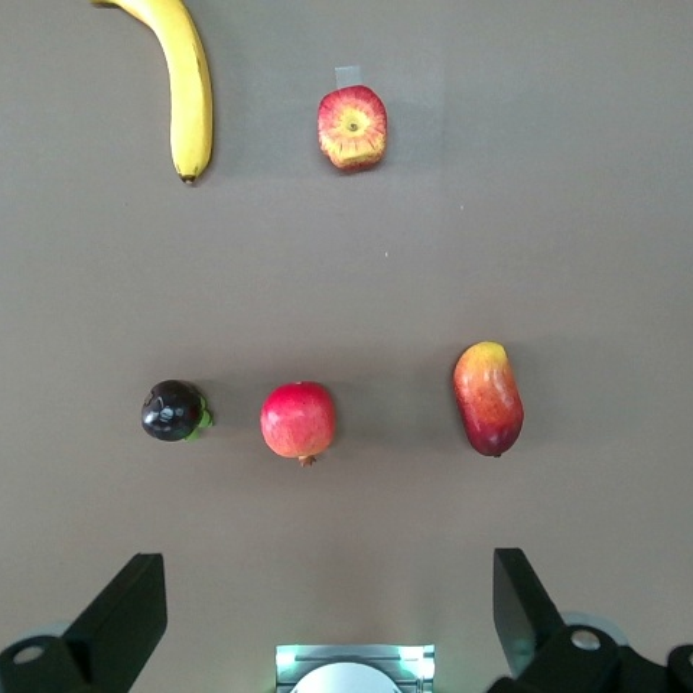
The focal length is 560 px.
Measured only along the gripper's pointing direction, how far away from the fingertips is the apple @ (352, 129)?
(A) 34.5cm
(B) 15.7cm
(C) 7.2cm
A

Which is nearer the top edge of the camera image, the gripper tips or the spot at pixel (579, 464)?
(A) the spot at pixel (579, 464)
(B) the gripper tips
A

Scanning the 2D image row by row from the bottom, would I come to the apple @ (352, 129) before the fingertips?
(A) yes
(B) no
B

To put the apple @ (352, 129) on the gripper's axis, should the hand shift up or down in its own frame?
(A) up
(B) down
A

